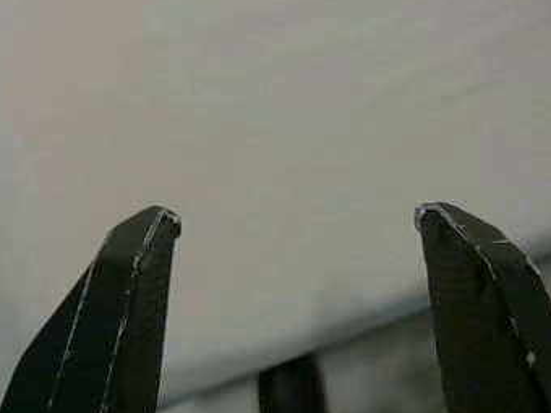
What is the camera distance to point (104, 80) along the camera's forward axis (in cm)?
34.9

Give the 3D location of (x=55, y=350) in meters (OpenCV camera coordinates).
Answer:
(-0.025, 0.017, 0.077)

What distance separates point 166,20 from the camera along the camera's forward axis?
0.353m

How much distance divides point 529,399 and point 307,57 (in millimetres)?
298

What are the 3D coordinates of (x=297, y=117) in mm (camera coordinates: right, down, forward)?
(12, -48, 351)

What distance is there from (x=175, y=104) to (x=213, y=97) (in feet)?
0.066

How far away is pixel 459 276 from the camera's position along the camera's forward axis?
97 millimetres

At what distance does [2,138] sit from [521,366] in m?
0.327

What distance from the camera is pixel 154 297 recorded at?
0.310 ft

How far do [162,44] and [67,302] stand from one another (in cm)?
28.9

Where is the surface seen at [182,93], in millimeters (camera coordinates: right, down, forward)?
(-50, -61, 349)

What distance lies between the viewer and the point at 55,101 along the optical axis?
0.348 metres

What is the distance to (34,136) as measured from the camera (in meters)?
0.346

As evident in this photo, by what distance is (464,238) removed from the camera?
9.6 cm

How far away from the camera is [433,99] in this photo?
0.357 metres

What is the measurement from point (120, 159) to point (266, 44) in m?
0.100

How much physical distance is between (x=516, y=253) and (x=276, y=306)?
0.261 meters

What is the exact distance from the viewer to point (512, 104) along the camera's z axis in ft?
1.180
